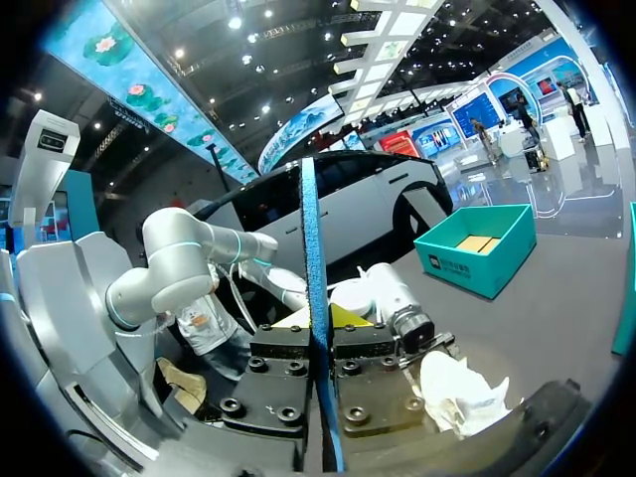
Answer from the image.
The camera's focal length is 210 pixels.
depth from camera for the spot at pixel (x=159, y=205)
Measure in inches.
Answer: 204.8 inches or so.
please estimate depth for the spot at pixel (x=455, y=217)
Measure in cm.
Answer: I'd say 75.3 centimetres.
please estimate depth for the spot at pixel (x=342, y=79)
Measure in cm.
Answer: I'd say 544.7 centimetres.
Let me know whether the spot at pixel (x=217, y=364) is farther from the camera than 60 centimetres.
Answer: Yes.
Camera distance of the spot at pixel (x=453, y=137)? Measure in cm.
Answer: Roughly 609.6 centimetres from the viewpoint.
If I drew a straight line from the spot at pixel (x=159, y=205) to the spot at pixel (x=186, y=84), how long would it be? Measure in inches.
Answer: Roughly 148.2 inches in a straight line.
